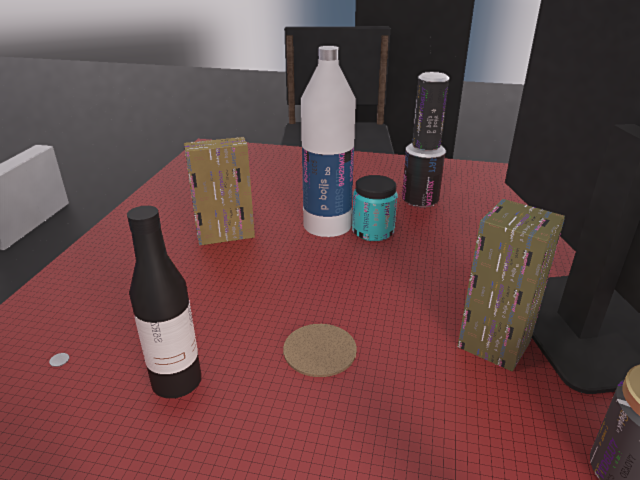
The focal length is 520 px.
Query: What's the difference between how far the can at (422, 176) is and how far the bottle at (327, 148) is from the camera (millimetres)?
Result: 142
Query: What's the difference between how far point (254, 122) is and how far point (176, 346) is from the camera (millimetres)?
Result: 3098
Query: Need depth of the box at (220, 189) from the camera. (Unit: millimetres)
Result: 856
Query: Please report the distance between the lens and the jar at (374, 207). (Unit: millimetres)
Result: 868
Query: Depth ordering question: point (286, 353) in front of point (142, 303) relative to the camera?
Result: No
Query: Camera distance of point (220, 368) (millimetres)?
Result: 651
